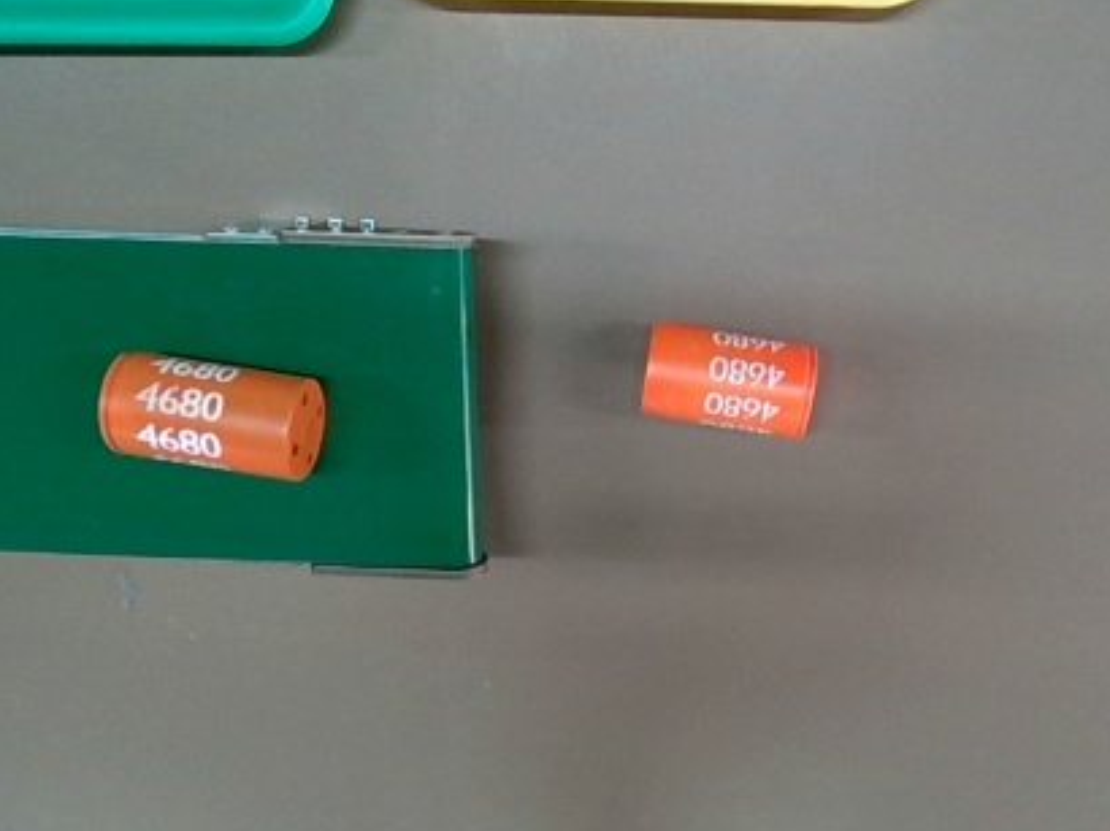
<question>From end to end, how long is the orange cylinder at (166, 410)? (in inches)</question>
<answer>3.7 inches</answer>
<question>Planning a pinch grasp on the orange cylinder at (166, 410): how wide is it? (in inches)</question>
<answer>1.8 inches</answer>
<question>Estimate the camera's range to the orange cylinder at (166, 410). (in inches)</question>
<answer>17.7 inches</answer>
